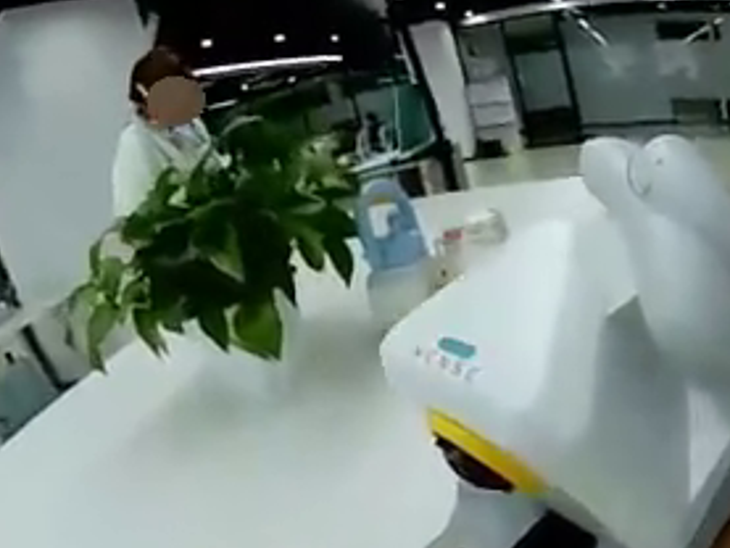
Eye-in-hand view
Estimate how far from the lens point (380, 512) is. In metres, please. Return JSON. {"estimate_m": 0.417}
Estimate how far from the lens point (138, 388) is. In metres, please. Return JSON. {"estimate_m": 0.835}
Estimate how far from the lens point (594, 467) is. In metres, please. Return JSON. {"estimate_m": 0.080}
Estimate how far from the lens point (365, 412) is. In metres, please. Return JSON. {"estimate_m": 0.572}
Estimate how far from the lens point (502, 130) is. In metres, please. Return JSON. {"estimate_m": 5.073}
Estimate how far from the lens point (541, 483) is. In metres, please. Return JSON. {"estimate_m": 0.088}
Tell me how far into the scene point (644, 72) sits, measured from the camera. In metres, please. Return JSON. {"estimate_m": 4.626}
